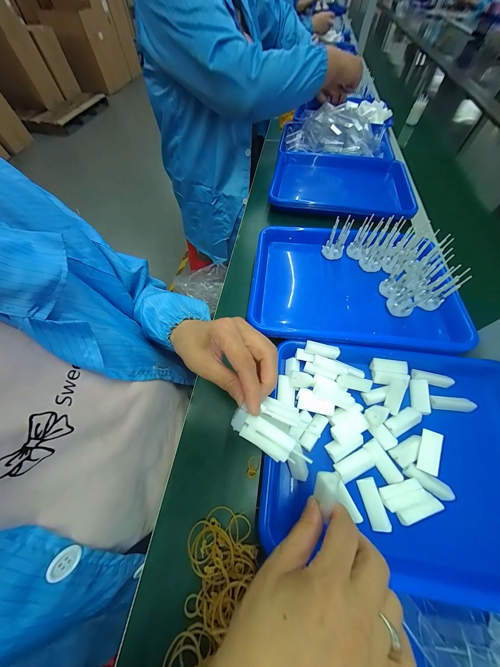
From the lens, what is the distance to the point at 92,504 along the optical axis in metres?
0.175

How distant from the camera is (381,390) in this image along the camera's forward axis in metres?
0.295

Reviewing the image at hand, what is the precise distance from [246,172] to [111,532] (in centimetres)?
97.1

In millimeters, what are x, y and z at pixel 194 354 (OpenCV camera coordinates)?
(-54, 20, 208)

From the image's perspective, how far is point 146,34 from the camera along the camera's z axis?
1.805 ft

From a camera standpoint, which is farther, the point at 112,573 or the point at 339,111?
the point at 339,111

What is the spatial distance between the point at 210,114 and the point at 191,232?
45.9 centimetres

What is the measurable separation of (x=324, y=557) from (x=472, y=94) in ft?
8.763

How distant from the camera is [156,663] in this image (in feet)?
0.620

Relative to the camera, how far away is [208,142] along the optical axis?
0.694 metres

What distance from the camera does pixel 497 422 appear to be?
289 mm

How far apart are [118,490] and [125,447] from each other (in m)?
0.036

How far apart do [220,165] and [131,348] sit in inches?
31.34

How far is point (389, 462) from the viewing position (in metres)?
0.256

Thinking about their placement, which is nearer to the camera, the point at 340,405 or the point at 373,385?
the point at 340,405

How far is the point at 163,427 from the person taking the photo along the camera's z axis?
10.45 inches

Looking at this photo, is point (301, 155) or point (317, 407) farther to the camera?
point (301, 155)

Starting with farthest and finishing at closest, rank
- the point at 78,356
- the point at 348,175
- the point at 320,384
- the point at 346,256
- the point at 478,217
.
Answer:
the point at 478,217 → the point at 348,175 → the point at 346,256 → the point at 320,384 → the point at 78,356

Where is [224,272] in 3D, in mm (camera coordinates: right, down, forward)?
(-117, -277, 967)

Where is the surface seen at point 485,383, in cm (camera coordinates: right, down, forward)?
(33.3, 7.0, 30.0)

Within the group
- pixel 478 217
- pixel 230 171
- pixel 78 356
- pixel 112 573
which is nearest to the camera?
pixel 78 356

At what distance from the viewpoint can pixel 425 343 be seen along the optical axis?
29.8 centimetres

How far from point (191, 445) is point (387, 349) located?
30.7cm
